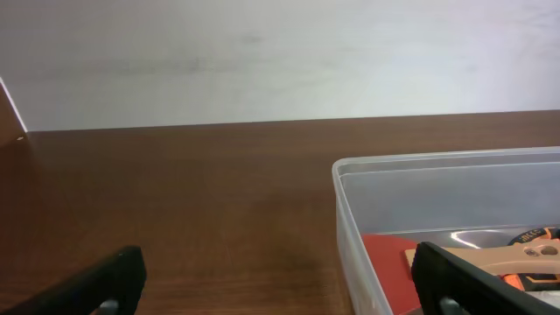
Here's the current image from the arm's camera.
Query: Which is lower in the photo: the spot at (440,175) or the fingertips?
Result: the fingertips
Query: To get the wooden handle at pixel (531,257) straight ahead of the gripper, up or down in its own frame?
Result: down
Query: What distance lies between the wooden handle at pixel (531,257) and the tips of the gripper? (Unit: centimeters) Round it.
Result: 27 cm
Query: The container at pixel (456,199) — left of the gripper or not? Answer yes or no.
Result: no
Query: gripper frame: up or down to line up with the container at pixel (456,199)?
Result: down
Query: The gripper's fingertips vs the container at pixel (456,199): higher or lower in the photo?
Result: lower
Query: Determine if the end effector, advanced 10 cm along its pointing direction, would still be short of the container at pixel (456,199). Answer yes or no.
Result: yes
